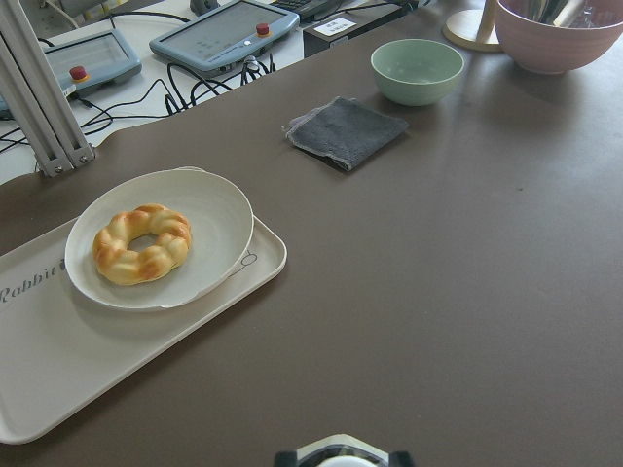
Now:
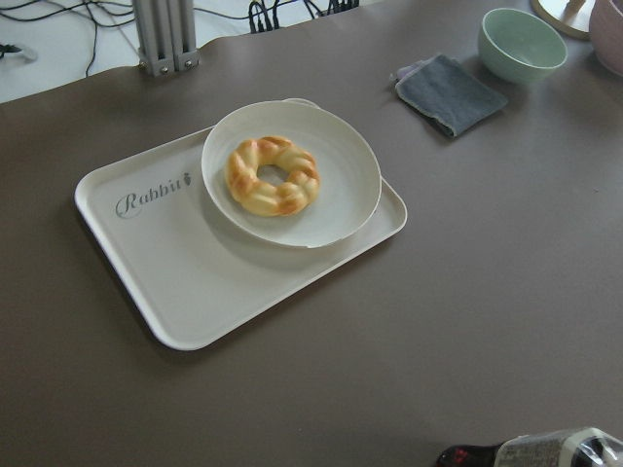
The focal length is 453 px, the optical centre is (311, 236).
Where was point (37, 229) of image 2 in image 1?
out of view
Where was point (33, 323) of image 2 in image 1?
out of view
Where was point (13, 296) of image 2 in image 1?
out of view
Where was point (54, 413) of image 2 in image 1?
out of view
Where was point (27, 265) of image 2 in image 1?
out of view
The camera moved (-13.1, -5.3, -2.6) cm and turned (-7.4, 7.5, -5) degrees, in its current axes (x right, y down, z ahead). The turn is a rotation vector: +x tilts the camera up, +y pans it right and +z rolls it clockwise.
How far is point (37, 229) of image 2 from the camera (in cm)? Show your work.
In image 1: out of view, so can't triangulate
Depth ≈ 47.0 cm
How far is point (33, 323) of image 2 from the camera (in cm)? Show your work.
In image 1: out of view, so can't triangulate
Depth ≈ 41.5 cm
